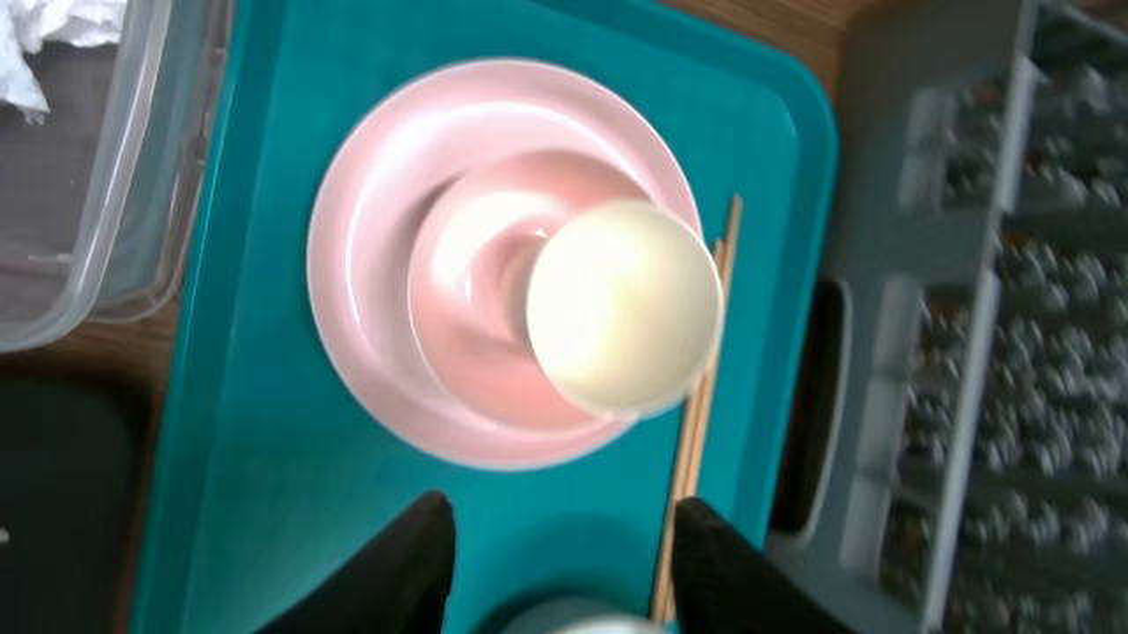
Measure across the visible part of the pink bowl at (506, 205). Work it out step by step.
Real size ≈ 11.4 cm
Opposite edges: (489, 417), (547, 152)
Size in pixels = √((547 − 489)² + (417 − 152)²) = 271 px
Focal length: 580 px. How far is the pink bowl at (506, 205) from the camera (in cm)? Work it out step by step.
Depth = focal length × real size / size in pixels = 580 × 11.4 / 271 = 24.4 cm
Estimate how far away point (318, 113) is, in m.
0.25
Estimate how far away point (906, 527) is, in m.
0.27
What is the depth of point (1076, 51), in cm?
32.8
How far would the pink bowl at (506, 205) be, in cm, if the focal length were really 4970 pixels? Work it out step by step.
Depth = focal length × real size / size in pixels = 4970 × 11.4 / 271 = 209.1 cm
